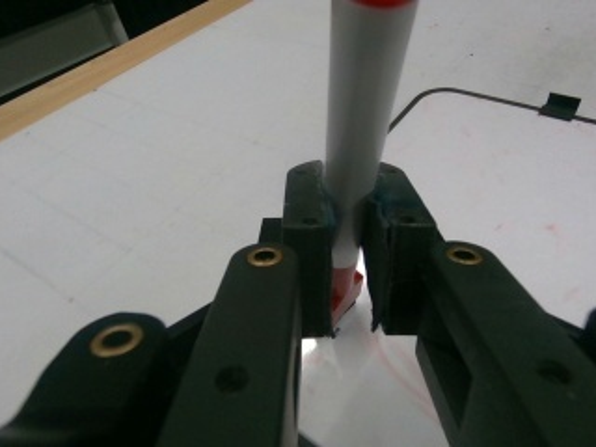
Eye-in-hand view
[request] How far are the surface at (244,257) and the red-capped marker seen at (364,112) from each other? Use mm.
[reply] about 37 millimeters
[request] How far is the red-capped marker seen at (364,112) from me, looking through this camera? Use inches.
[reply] about 3.1 inches
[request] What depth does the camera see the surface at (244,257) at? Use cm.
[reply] about 7.8 centimeters
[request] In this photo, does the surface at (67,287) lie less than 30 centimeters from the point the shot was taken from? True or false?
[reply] true
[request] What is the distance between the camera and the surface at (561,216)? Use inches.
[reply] about 6.3 inches
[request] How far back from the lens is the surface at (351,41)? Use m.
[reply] about 0.069 meters
